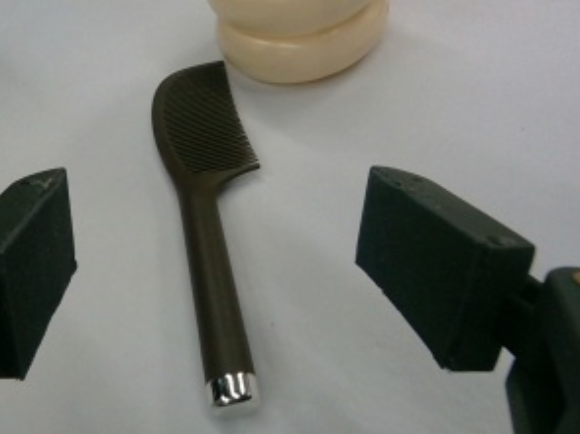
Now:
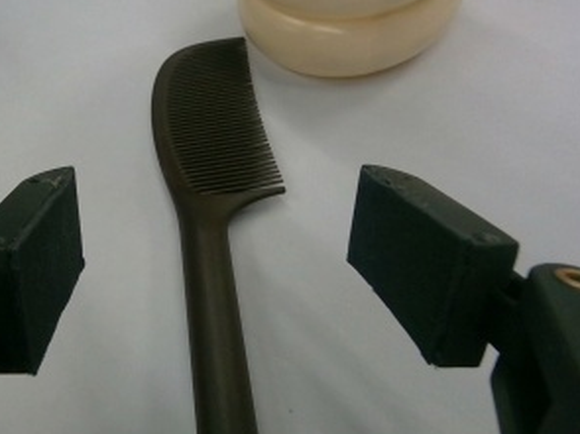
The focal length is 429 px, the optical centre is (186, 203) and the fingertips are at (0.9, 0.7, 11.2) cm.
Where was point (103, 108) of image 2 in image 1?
[112, 123]
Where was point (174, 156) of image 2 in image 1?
[171, 149]
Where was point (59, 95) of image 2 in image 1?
[75, 116]
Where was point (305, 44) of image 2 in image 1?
[270, 58]
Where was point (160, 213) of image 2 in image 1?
[162, 195]
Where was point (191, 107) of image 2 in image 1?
[183, 113]
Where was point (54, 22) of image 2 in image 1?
[68, 62]
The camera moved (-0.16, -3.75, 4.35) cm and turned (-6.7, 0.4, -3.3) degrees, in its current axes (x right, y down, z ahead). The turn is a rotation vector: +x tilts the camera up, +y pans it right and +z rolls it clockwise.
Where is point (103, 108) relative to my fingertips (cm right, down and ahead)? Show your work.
In image 1: (112, 123)
Lens distortion: small
With the camera's turn undone = (112, 123) rotated by (6.7, -0.4, 3.3) degrees = (113, 65)
Parallax in y = 65 - 108 = -43 px
Pixels from centre = 65 - 203 = -138 px
Depth = (focal length * move down - pixels from centre * move ahead) / parallax = (429 * (-3.75) - (-138) * 4.35) / (-43) = (-1608.75 - (-600.3)) / (-43) = -1008.45 / (-43) = 23.5 cm
Right of the camera = (x - centre x) * depth / focal length = (103 - 186) * 23.5 / 429 = -4.5 cm
Down from the camera = (y - centre y) * depth / focal length = (108 - 203) * 23.5 / 429 = -5.2 cm
From the fingertips = (right, down, depth) - fingertips = (-4.5, -5.2, 23.5) - (0.9, 0.7, 11.2) = (-5.4, -5.9, 12.3) cm
Would the fingertips close on that exact spot? no
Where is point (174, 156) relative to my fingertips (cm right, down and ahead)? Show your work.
In image 1: (171, 149)
Lens distortion: small
With the camera's turn undone = (171, 149) rotated by (6.7, -0.4, 3.3) degrees = (172, 96)
Parallax in y = 96 - 156 = -60 px
Pixels from centre = 96 - 203 = -107 px
Depth = (focal length * move down - pixels from centre * move ahead) / parallax = (429 * (-3.75) - (-107) * 4.35) / (-60) = (-1608.75 - (-465.45)) / (-60) = -1143.3 / (-60) = 19.1 cm
Right of the camera = (x - centre x) * depth / focal length = (174 - 186) * 19.1 / 429 = -0.5 cm
Down from the camera = (y - centre y) * depth / focal length = (156 - 203) * 19.1 / 429 = -2.1 cm
From the fingertips = (right, down, depth) - fingertips = (-0.5, -2.1, 19.1) - (0.9, 0.7, 11.2) = (-1.4, -2.8, 7.9) cm
Would the fingertips close on that exact spot? no
